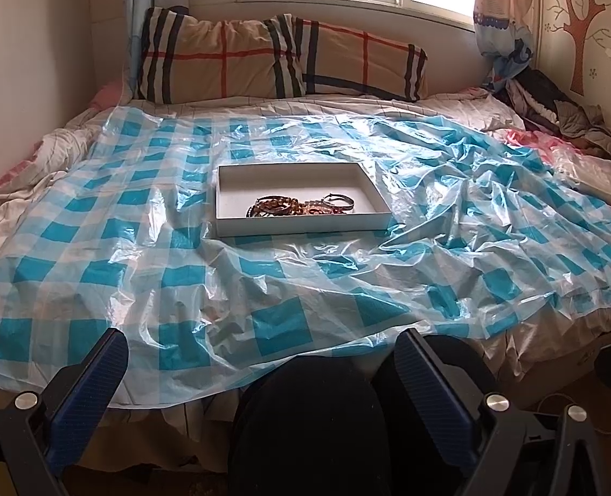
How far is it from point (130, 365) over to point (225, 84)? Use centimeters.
108.1 cm

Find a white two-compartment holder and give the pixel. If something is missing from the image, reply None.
None

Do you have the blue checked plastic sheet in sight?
yes

